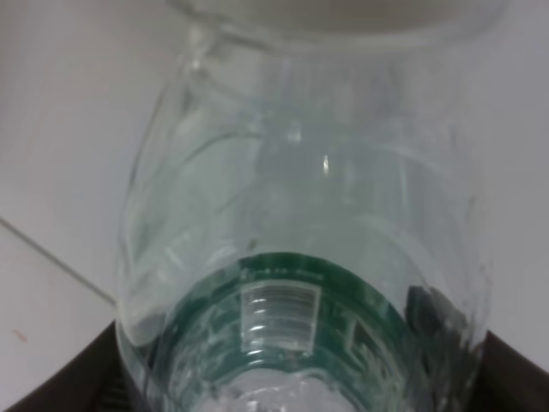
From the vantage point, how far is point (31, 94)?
0.801 feet

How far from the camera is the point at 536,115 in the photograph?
22.6 centimetres

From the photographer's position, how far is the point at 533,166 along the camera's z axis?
0.234 meters

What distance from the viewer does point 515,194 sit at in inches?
9.49

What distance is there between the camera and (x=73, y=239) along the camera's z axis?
0.955 feet

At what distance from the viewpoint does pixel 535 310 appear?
25.9 centimetres

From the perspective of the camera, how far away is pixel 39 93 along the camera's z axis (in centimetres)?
24.5

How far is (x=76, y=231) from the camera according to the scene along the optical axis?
0.947ft

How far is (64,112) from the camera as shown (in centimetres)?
25.3
